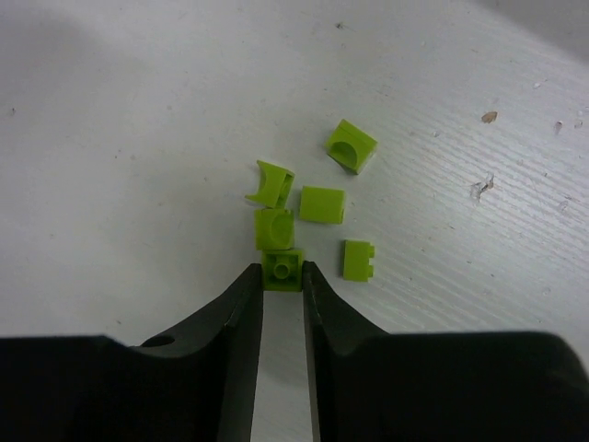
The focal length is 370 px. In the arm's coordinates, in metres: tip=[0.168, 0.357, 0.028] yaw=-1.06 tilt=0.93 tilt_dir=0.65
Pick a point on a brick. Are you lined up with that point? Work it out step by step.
Brick: pixel (282, 265)
Spot straight below the gripper: (283, 270)
Gap right in the image ~ 0.000 m
Gap up in the image ~ 0.002 m
Image right, in the arm's axes = (cos(yaw), sin(yaw)) = (cos(-1.06), sin(-1.06)) = (0.489, -0.872)
Image up, in the arm's axes = (-sin(yaw), cos(yaw)) = (0.872, 0.489)
Move = gap right * image right + gap up * image up = 0.000 * (0.489, -0.872) + 0.002 * (0.872, 0.489) = (0.002, 0.001) m
Goal = tip + move = (0.168, 0.357) + (0.002, 0.001) = (0.170, 0.358) m
Distance to move = sqrt(0.002**2 + 0.001**2) = 0.002 m
Lined up (within 0.02 m)? 0.002 < 0.02, so yes
